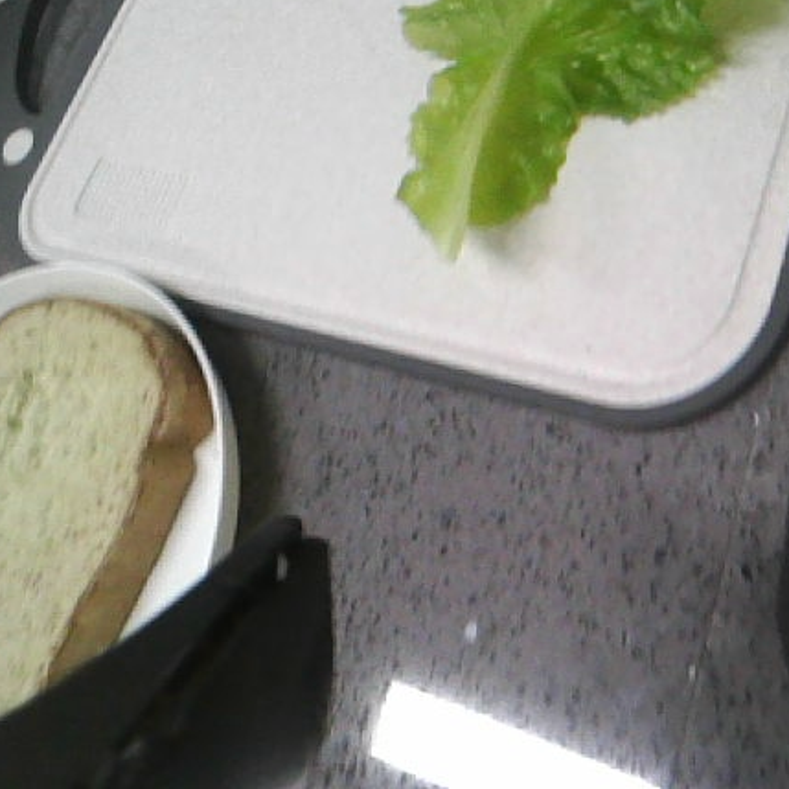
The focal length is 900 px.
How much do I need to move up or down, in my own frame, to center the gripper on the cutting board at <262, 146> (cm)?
Around 1.5 centimeters up, I think.

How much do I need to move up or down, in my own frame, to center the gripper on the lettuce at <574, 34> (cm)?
Around 5.7 centimeters up, I think.

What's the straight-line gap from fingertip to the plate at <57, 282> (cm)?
It measures 27.3 centimeters.

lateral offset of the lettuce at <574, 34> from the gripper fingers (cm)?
Around 0.9 centimeters right.

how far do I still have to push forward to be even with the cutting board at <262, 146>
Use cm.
24.3 centimeters along the approach axis.

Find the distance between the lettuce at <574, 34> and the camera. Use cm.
About 28.7 centimeters.

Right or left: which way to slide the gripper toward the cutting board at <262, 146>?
Left, that's it.

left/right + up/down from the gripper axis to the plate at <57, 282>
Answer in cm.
Shift 17.3 centimeters left and 2.8 centimeters down.

